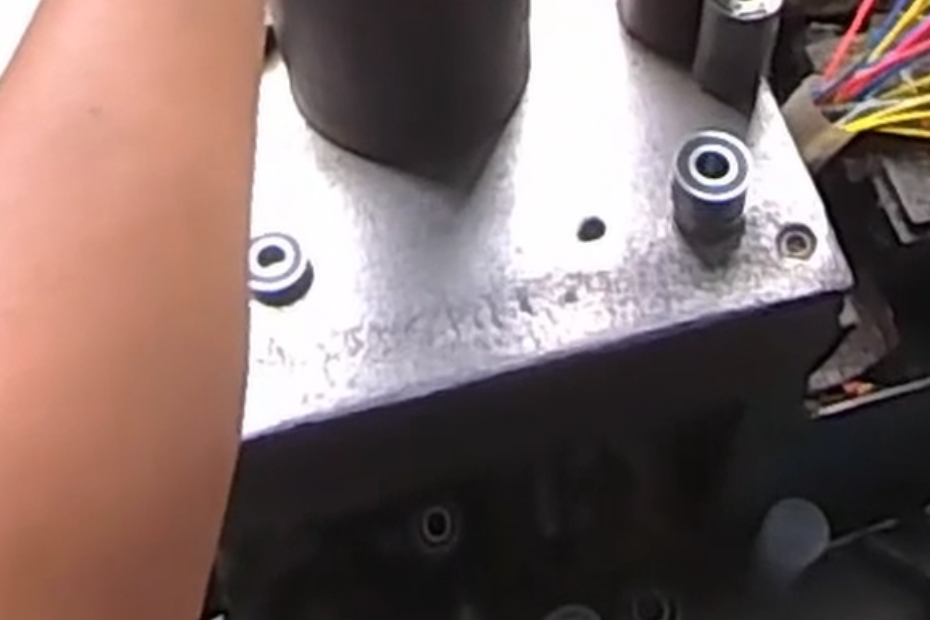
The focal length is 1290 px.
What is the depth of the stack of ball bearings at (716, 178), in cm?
64.7
